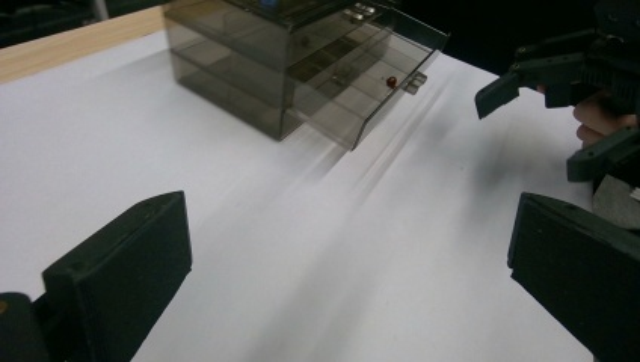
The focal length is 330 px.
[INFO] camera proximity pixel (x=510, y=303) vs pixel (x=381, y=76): Pixel (x=510, y=303)
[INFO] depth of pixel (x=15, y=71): 31.5 cm
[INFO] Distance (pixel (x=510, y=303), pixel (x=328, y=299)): 13.4 cm
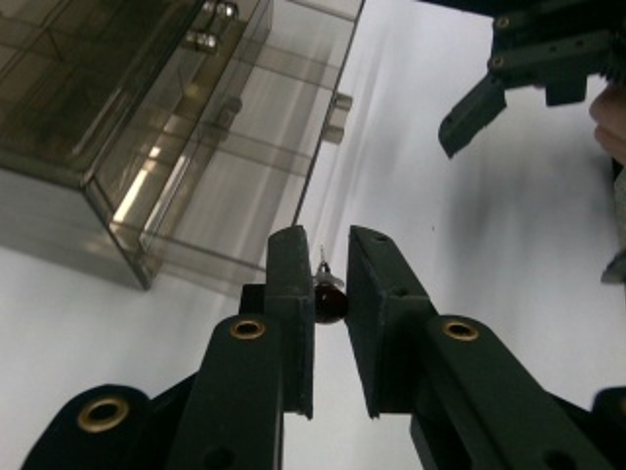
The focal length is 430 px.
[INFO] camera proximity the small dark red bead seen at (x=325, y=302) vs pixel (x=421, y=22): The small dark red bead seen at (x=325, y=302)
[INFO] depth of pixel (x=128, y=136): 16.2 cm
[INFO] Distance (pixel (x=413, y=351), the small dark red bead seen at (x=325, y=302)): 2.7 cm
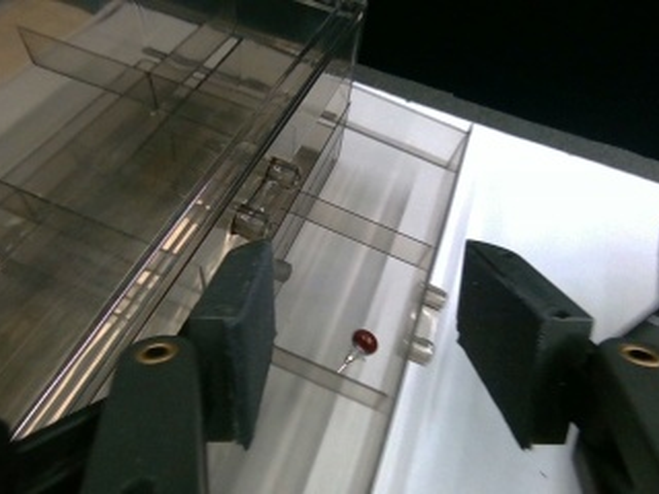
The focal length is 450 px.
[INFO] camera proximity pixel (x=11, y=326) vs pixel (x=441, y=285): Pixel (x=11, y=326)
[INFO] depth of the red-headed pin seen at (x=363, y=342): 22.2 cm
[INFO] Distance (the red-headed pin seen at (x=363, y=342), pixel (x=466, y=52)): 97.8 cm
